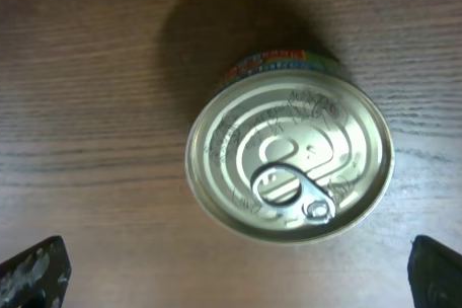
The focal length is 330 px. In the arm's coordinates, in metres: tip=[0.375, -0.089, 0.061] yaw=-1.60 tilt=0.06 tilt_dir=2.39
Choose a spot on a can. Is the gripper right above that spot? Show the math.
Can: at (290, 155)
Going straight down, the gripper lands at: (245, 180)
Error right in the image ≈ 0.017 m
Error up in the image ≈ 0.012 m
Image right, in the arm's axes = (cos(yaw), sin(yaw)) = (cos(-1.60), sin(-1.60)) = (-0.029, -1.000)
Image up, in the arm's axes = (-sin(yaw), cos(yaw)) = (1.000, -0.029)
Move = error right × image right + error up × image up = 0.017 × (-0.029, -1.000) + 0.012 × (1.000, -0.029) = (0.012, -0.017) m
Goal = tip + move = (0.375, -0.089) + (0.012, -0.017) = (0.387, -0.106) m
Distance to move = √(0.012² + (-0.017)²) = 0.021 m
Lined up (within 0.02 m)? 0.021 ≥ 0.02, so no
